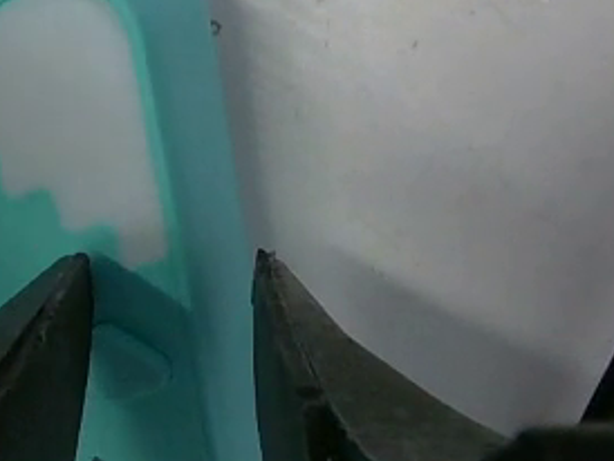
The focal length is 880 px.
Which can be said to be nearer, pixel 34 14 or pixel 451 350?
pixel 34 14

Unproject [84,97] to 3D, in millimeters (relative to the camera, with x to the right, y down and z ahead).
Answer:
(-36, -21, 136)

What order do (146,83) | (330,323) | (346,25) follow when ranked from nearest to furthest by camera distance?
(330,323), (146,83), (346,25)

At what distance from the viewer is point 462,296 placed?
0.185 m

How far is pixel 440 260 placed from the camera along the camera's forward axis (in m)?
0.184

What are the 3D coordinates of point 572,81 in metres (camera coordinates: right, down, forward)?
(0.050, -0.028, 0.172)

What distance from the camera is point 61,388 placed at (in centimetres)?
12.5

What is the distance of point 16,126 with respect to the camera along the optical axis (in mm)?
140

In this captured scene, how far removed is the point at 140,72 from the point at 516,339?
0.097 m

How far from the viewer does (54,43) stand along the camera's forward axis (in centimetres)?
13.3

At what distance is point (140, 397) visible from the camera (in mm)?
158

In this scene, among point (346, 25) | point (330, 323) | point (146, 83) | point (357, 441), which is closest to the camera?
point (357, 441)

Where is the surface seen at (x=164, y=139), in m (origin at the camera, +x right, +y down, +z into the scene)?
(-0.023, -0.014, 0.138)

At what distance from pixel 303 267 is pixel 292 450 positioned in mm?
100

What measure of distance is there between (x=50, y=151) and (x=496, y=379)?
103mm

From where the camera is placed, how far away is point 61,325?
123 mm

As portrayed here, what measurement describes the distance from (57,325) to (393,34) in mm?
91

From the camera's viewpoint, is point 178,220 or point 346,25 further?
point 346,25

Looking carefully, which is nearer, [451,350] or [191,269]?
[191,269]

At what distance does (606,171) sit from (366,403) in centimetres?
10.6

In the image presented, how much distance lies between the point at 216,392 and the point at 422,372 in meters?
0.052

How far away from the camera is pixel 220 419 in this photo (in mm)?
160

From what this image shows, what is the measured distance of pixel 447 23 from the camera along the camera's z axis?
172 mm
